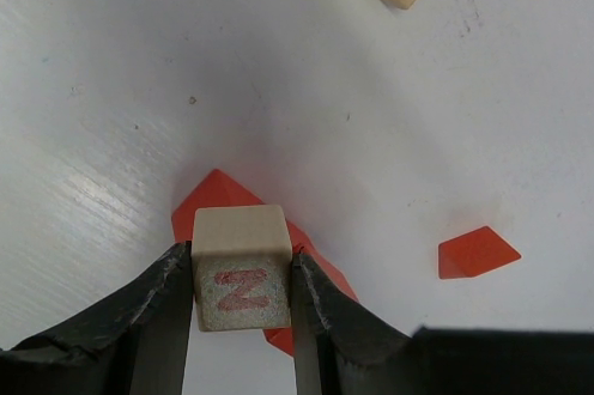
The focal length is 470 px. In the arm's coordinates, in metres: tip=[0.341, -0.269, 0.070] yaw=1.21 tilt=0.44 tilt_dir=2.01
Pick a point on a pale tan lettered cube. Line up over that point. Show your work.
Pale tan lettered cube: pixel (241, 243)
Going straight down, the gripper lands at: (242, 259)
Error right in the image ≈ -0.002 m
Error up in the image ≈ 0.010 m
Image right, in the arm's axes = (cos(yaw), sin(yaw)) = (cos(1.21), sin(1.21)) = (0.353, 0.936)
Image up, in the arm's axes = (-sin(yaw), cos(yaw)) = (-0.936, 0.353)
Move = error right × image right + error up × image up = -0.002 × (0.353, 0.936) + 0.010 × (-0.936, 0.353) = (-0.010, 0.002) m
Target = tip + move = (0.341, -0.269) + (-0.010, 0.002) = (0.331, -0.267) m
Distance to move = √((-0.010)² + 0.002²) = 0.010 m
Lined up before moving (within 0.02 m)? 0.010 < 0.02, so yes
